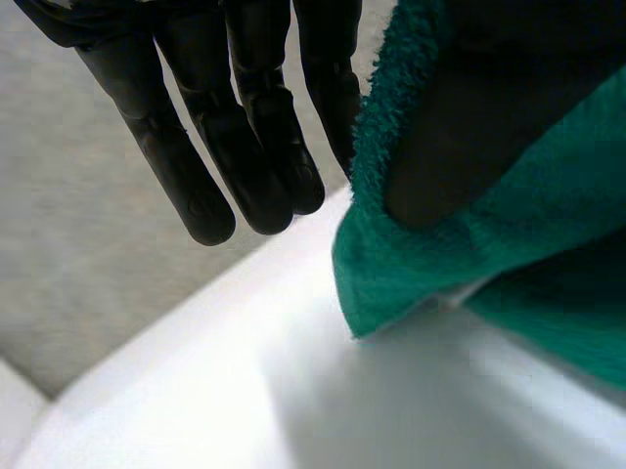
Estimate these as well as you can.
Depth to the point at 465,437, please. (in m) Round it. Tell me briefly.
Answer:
Somewhere near 0.16 m.
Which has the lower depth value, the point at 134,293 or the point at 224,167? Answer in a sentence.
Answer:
Pretty sure it's the point at 224,167.
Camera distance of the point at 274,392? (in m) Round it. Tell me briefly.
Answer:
About 0.26 m.
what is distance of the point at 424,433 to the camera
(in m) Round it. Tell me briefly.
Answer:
Around 0.18 m.
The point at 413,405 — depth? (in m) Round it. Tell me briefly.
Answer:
Around 0.19 m.
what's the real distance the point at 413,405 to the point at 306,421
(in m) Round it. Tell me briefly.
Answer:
About 0.07 m, straight-line.
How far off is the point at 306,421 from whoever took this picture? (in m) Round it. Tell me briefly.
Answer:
Close to 0.22 m.
